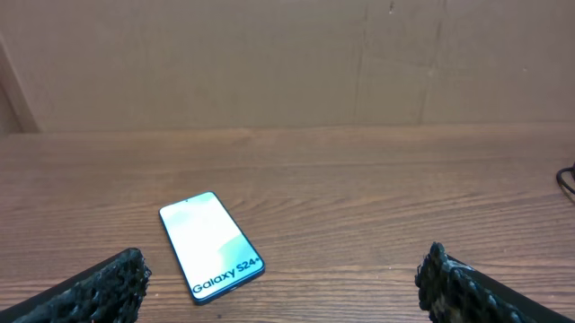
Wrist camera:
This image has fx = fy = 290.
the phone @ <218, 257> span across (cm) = 7.3
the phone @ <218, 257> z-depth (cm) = 30.5
